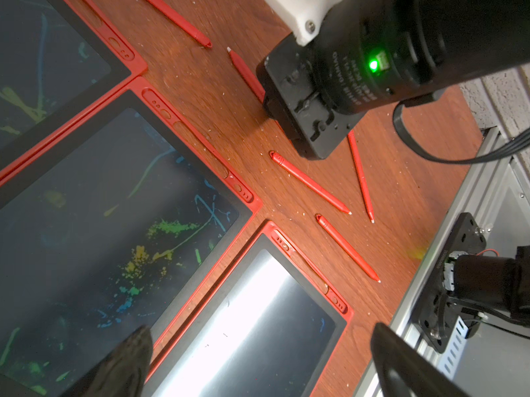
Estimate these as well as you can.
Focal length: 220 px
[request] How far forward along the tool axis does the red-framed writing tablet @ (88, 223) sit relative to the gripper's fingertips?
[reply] It's 0.07 meters.
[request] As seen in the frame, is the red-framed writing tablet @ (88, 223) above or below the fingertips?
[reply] The red-framed writing tablet @ (88, 223) appears above the fingertips in the frame.
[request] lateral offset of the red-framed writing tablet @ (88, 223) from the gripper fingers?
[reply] 0.12 meters to the left, approximately.
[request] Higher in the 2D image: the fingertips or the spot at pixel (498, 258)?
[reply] In the 2D image, the spot at pixel (498, 258) appears higher than the fingertips.
